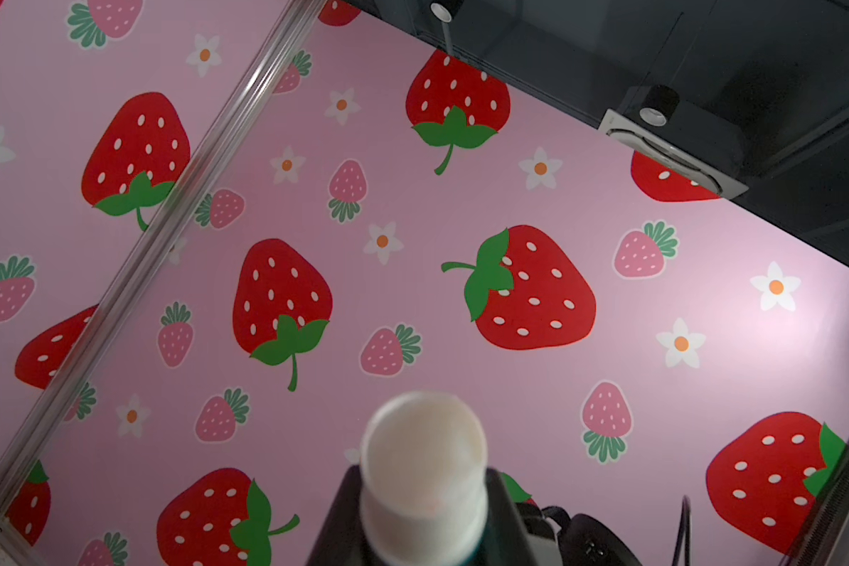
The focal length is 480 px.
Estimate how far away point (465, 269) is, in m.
0.697
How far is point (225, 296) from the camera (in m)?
0.748
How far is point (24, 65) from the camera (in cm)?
54.1
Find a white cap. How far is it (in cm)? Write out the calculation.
Pixel: (422, 506)
Opposite edges: (363, 483), (484, 483)
Size in the image = 484 - 363 = 121 px
Real size ≈ 1.7 cm
Distance = focal length * real size / size in the image = 480 * 1.7 / 121 = 6.7 cm
